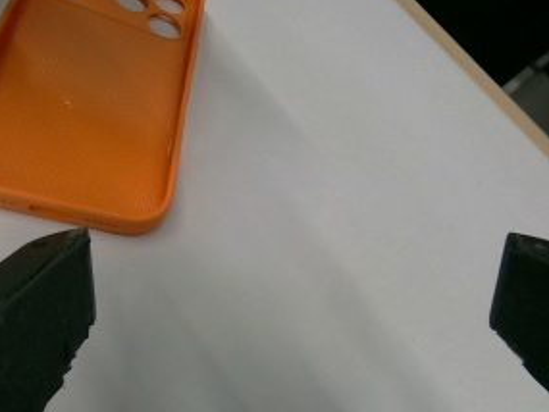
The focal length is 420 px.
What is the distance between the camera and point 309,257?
17.6 cm

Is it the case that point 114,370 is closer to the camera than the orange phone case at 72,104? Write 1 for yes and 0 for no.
1

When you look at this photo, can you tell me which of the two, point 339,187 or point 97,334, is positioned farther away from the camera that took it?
Point 339,187

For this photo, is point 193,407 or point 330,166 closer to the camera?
Point 193,407

